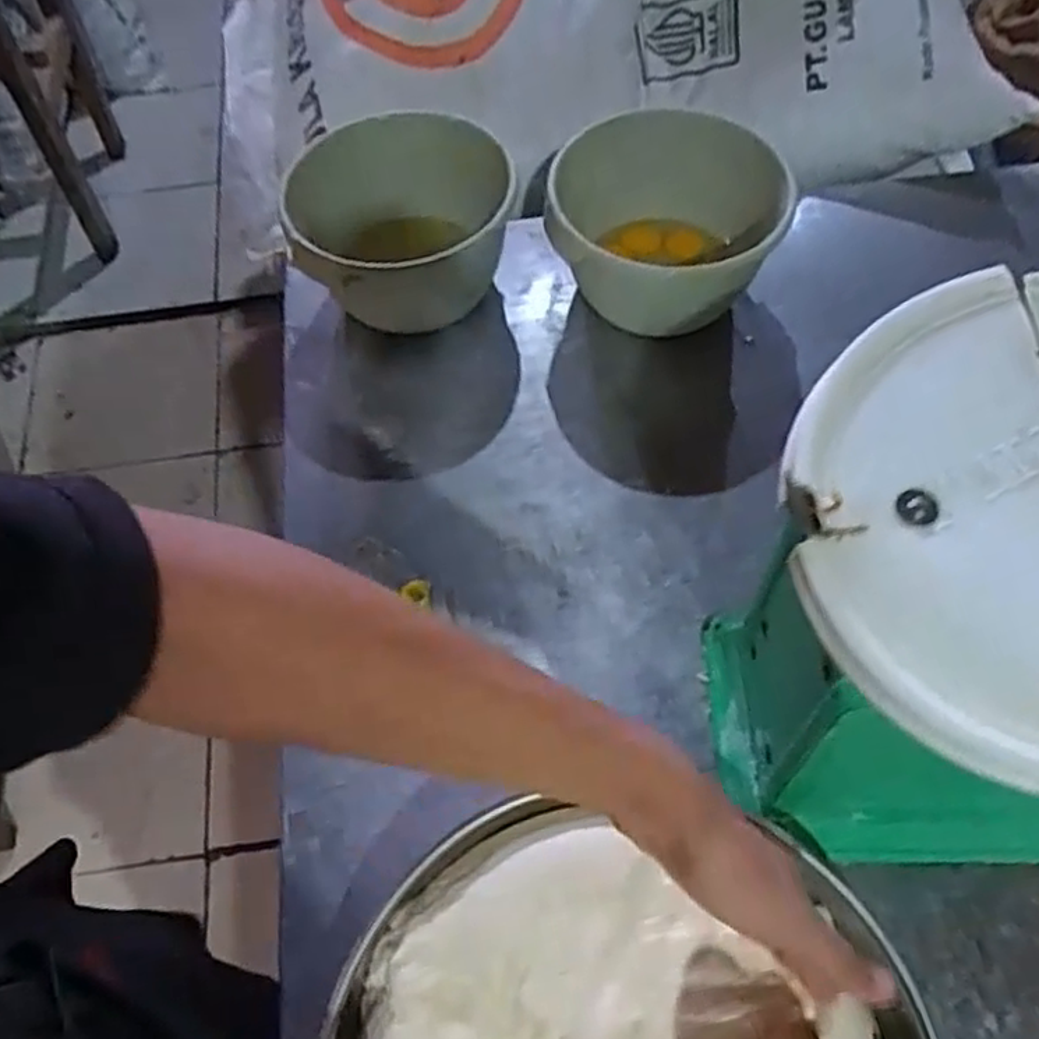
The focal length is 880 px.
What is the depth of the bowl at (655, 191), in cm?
75.9
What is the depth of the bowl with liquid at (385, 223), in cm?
76.7
